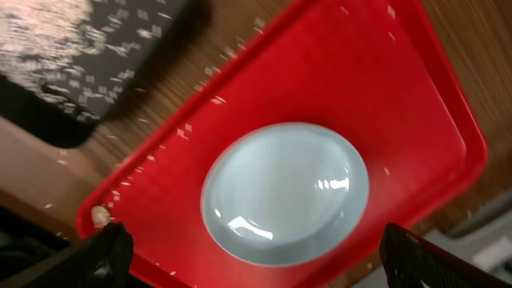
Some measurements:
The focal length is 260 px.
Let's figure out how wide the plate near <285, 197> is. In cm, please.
Roughly 19.1 cm.
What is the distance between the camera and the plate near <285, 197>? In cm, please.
30.3 cm or so.
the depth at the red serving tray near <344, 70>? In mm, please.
Close to 256 mm.
